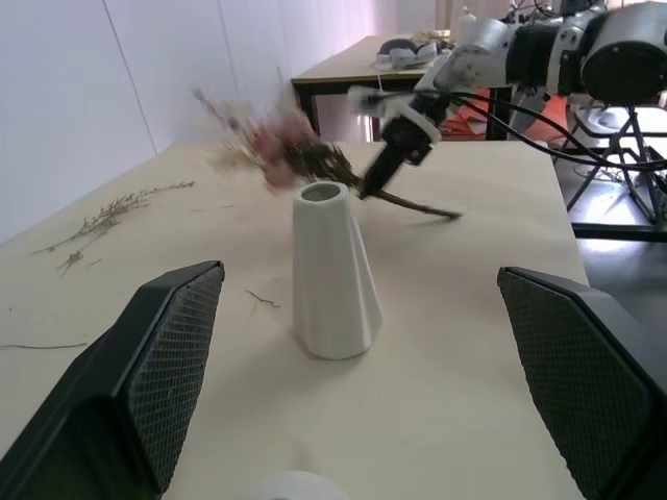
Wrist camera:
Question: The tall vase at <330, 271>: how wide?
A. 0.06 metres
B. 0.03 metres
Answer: A. 0.06 metres

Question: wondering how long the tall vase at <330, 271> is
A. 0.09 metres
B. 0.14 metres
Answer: B. 0.14 metres

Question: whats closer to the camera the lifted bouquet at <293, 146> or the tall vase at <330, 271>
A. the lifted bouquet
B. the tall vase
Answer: B. the tall vase

